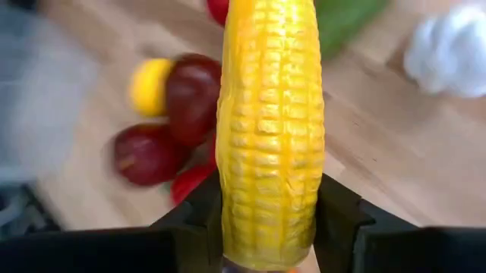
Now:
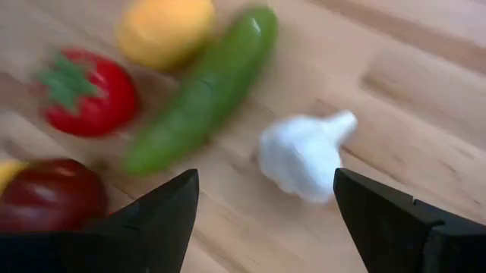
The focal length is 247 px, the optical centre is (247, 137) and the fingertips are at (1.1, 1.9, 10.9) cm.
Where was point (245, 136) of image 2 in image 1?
[381, 41]
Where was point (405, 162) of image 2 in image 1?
out of view
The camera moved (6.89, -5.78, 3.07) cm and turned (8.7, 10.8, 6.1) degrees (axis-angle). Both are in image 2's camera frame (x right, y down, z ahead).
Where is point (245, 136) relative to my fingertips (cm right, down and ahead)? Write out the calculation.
Same point in image 1: (381, 41)
Lens distortion: small
Without the rotation = (381, 41) rotated by (-8.7, -10.8, -6.1) degrees = (314, 78)
Disparity in x = 314 − 245 = 69 px
Pixels from centre = 314 − 247 = 67 px
Depth = (focal length × move right − pixels from centre × move ahead) ÷ disparity = (247 × 6.89 − 67 × 3.07) ÷ 69 = (1701.83 − 205.69) ÷ 69 = 1496.14 ÷ 69 = 21.7 cm
Right of the camera = (x − centre x) × depth ÷ focal length = (245 − 247) × 21.7 ÷ 247 = -0.2 cm
Down from the camera = (y − centre y) × depth ÷ focal length = (136 − 137) × 21.7 ÷ 247 = -0.1 cm
Offset = (right, down, depth) − fingertips = (-0.2, -0.1, 21.7) − (1.1, 1.9, 10.9) = (-1.3, -2.0, 10.8) cm
Between the fingers? no
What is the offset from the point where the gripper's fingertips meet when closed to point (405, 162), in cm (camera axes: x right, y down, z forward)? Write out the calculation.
Same point in image 1: out of view, so can't triangulate
Depth ≈ 18.0 cm
Right of the camera = (x − centre x) × depth ÷ focal length = (405 − 247) × 18.0 ÷ 247 = 11.5 cm
Down from the camera = (y − centre y) × depth ÷ focal length = (162 − 137) × 18.0 ÷ 247 = 1.8 cm
Offset = (right, down, depth) − fingertips = (11.5, 1.8, 18.0) − (1.1, 1.9, 10.9) = (10.4, -0.1, 7.1) cm
Between the fingers? no
